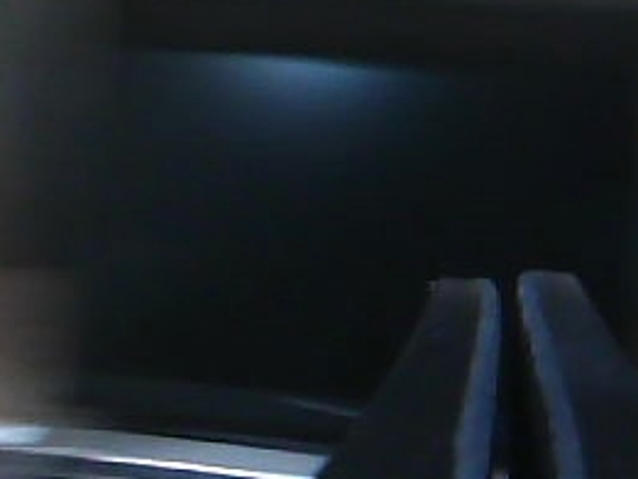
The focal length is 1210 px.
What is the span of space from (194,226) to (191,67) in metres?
0.076

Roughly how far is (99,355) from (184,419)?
0.172 feet

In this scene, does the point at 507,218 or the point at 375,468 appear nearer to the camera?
the point at 375,468

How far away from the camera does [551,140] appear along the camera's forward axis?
21.49 inches

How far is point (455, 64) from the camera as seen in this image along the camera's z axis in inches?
21.53

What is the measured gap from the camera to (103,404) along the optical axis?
0.627 metres

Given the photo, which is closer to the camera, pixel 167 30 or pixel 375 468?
pixel 375 468

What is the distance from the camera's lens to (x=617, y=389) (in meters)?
0.092

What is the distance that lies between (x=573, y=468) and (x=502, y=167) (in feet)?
1.558

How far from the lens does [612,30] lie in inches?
20.73

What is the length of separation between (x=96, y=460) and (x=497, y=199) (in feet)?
0.720

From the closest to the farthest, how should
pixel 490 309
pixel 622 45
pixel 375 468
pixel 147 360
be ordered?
pixel 375 468
pixel 490 309
pixel 622 45
pixel 147 360

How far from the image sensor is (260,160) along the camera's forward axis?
584 millimetres

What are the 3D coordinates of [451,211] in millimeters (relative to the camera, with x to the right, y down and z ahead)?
(61, -12, 562)

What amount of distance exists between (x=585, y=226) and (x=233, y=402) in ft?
0.618

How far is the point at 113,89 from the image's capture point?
23.64 inches

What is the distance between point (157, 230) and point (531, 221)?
0.594 feet

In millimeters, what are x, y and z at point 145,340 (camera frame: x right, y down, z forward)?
(-81, 47, 616)

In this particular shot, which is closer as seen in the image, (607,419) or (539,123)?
(607,419)

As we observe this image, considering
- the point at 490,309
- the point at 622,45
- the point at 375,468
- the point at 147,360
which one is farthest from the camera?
the point at 147,360

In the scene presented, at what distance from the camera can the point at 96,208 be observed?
613 mm

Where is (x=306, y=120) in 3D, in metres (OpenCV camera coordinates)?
(-0.006, -0.055, 0.574)

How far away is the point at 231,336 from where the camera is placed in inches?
23.75
